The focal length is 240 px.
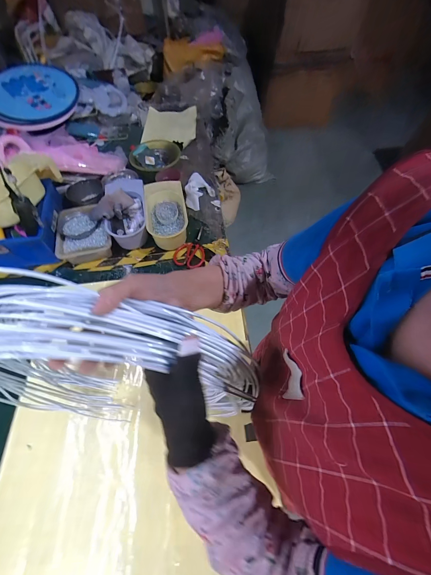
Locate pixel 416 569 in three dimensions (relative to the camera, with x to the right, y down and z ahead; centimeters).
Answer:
(12.4, 17.4, 15.1)

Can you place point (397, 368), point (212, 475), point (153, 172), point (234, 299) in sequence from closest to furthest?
1. point (397, 368)
2. point (212, 475)
3. point (234, 299)
4. point (153, 172)

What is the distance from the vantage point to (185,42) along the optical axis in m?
1.79

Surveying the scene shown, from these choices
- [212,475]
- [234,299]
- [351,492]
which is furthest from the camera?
[234,299]

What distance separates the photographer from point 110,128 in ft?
4.21

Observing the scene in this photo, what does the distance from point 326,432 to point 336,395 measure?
1.38 inches

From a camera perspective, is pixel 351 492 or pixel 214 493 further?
pixel 214 493

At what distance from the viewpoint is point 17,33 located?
134.5 centimetres

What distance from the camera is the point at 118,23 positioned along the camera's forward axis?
137.5 centimetres

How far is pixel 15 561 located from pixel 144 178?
46.60 inches

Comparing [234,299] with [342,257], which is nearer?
[342,257]

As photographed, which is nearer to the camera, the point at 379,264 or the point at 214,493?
the point at 379,264

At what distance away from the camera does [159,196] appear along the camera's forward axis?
0.94m

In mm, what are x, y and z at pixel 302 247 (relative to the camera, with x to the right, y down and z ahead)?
(123, -57, 346)

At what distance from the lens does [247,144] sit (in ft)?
6.57

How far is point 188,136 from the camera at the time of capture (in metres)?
1.39

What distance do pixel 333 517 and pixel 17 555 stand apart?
2.157 feet

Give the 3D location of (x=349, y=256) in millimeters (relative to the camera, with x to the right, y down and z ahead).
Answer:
(136, -31, 247)

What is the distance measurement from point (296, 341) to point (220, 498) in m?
0.18

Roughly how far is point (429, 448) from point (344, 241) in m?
0.18

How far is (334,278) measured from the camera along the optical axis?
0.853 feet

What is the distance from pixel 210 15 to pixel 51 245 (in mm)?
2225

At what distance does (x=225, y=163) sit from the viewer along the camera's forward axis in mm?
2030
